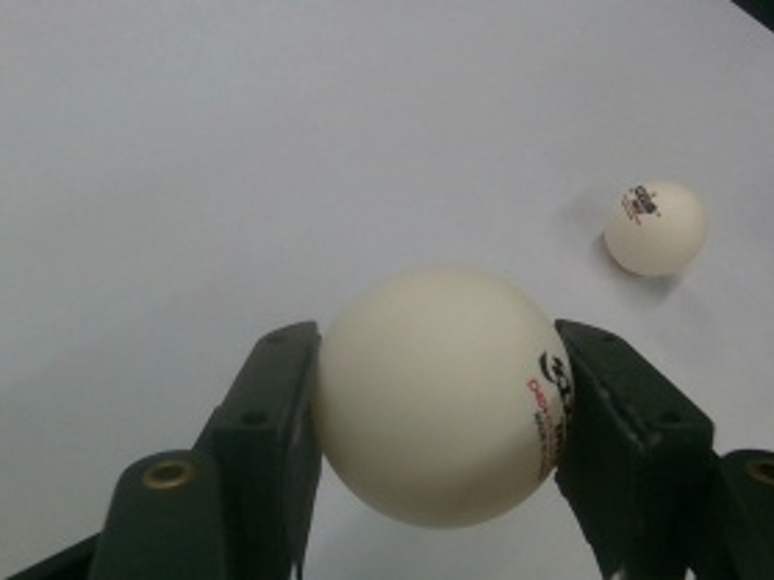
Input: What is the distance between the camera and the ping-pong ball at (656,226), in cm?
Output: 23.8 cm
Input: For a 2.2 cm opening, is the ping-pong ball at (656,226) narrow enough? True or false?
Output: false
